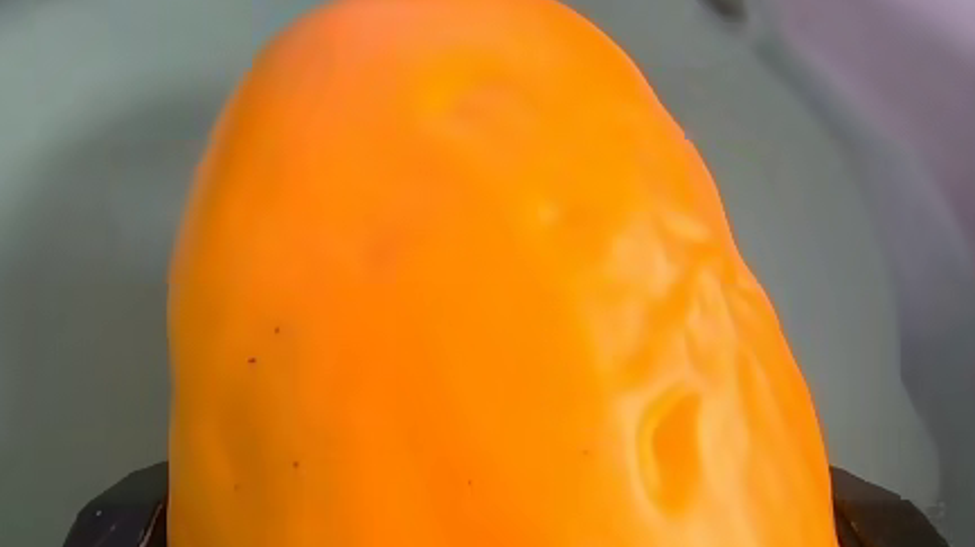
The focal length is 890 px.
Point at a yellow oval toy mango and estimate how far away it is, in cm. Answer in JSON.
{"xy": [512, 480], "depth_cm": 5.8}
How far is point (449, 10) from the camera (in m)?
0.076
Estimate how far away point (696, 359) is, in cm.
6.4
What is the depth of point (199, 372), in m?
0.068
